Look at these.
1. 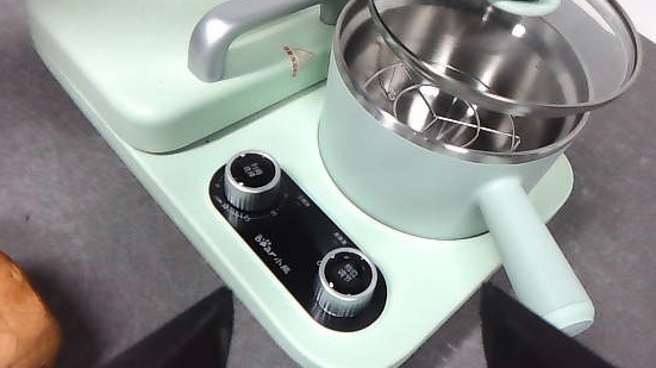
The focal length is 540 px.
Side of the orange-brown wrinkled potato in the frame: left.
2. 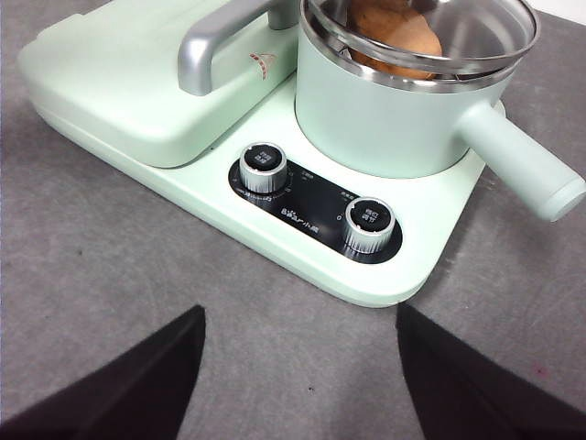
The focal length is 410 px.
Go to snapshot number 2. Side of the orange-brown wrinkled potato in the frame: right.
